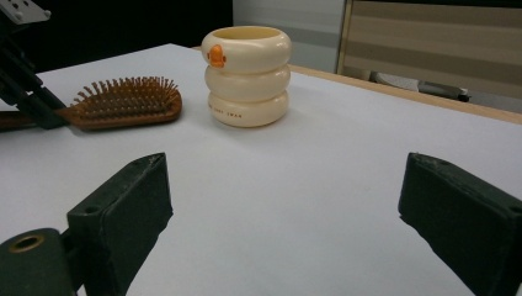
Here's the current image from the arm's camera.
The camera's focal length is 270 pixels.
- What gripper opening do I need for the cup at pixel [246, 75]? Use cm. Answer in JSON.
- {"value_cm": 9.8}
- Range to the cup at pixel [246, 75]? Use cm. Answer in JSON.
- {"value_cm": 28.5}
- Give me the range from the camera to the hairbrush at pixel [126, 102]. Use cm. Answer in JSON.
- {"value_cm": 32.5}
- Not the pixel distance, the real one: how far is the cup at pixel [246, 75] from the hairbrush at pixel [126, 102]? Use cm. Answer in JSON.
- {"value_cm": 15.6}
